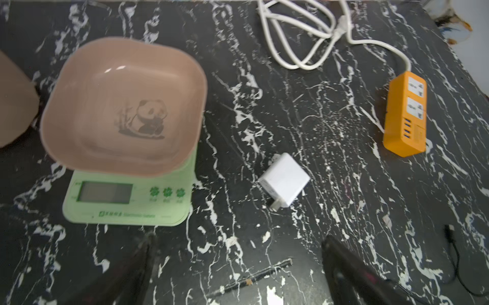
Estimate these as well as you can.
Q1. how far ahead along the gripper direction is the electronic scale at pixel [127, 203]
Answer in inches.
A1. 3.3 in

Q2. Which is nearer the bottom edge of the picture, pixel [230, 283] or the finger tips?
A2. pixel [230, 283]

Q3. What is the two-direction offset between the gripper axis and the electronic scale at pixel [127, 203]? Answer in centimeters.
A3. 12.6 cm left, then 5.1 cm down

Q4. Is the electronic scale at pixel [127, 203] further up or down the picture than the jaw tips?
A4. up

